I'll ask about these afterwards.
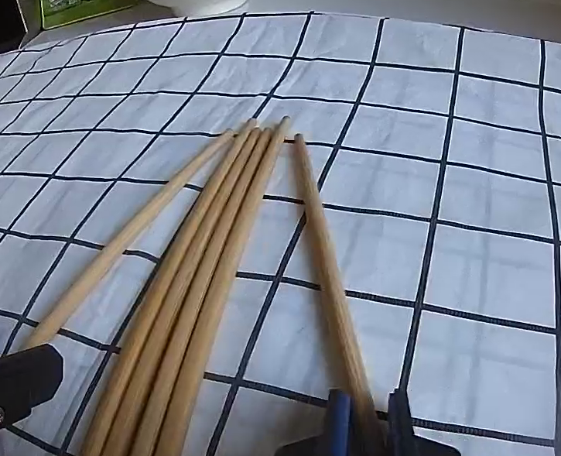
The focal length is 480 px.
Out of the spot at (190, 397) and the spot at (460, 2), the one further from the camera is the spot at (460, 2).
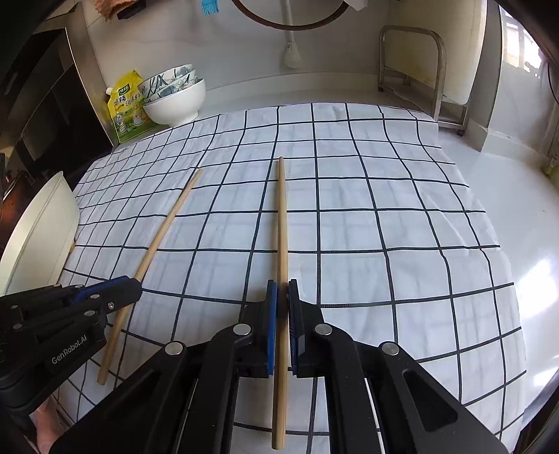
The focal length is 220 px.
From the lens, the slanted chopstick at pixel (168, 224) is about 0.18 meters away.
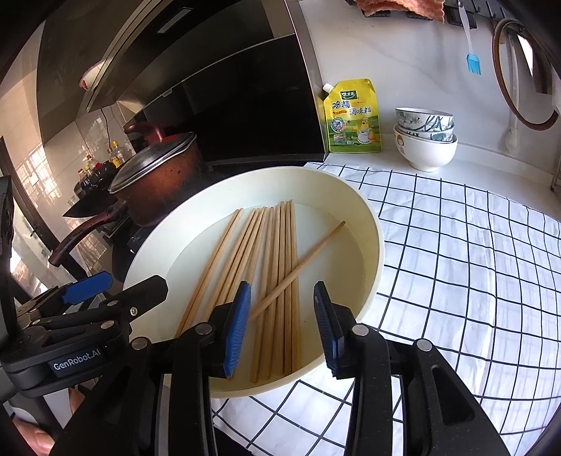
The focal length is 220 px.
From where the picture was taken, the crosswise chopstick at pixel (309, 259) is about 0.24 meters away.
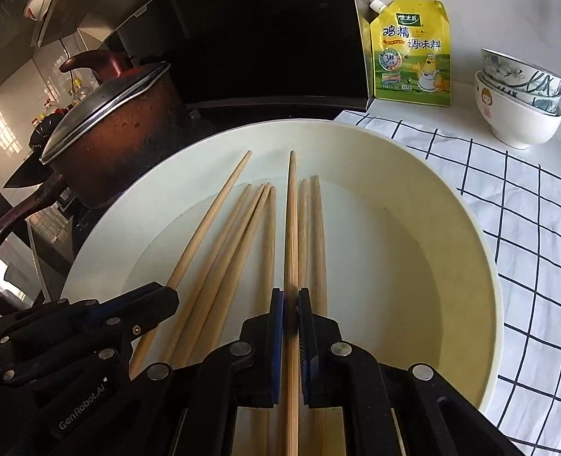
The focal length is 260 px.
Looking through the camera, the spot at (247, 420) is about 0.12 meters away.
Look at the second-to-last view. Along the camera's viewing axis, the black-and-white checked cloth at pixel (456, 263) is 0.20 meters out.
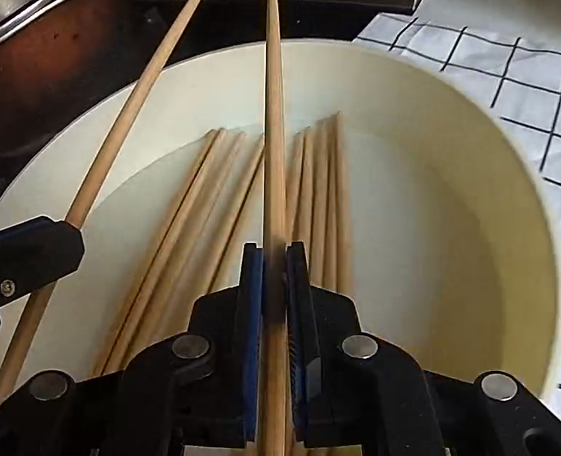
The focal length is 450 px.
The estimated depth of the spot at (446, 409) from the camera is 0.07 meters.
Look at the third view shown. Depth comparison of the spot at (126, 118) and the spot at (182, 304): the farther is the spot at (126, 118).
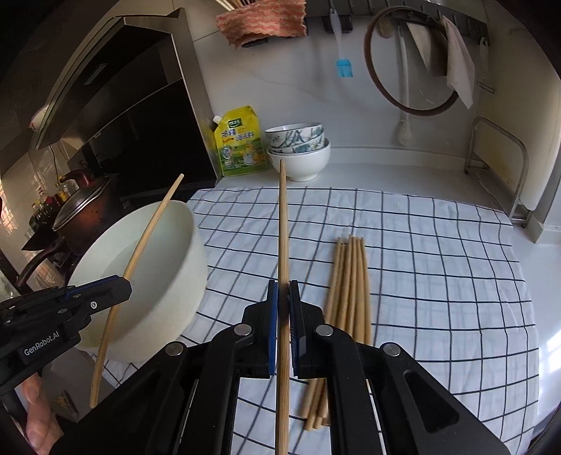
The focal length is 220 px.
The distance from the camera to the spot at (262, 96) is 0.43 meters.
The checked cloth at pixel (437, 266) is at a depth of 0.24 meters.
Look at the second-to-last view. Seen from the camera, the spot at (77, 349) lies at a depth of 0.23 meters.
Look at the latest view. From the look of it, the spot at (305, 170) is 0.42 meters from the camera.
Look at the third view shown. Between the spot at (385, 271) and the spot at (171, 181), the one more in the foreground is the spot at (385, 271).
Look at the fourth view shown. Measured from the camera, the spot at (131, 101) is 0.19 meters away.
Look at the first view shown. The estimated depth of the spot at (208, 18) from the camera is 0.31 meters.
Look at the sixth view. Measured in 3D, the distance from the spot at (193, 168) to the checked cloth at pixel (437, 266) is 0.58 meters.
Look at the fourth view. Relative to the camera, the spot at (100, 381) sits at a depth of 0.06 meters.
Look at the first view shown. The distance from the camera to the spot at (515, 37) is 0.23 meters.
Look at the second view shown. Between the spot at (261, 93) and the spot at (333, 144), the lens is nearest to the spot at (333, 144).
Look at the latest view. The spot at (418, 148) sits 0.42 meters from the camera.
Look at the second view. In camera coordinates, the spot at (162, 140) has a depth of 0.30 meters.
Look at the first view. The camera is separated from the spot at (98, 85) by 0.30 meters.
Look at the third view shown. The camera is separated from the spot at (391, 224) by 0.27 meters.
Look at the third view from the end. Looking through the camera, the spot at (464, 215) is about 0.11 meters away.
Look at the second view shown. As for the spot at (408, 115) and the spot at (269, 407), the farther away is the spot at (408, 115).
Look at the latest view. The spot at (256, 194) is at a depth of 0.42 meters.
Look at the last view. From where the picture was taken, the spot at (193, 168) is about 0.52 meters away.
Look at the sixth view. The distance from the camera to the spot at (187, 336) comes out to 0.23 meters.
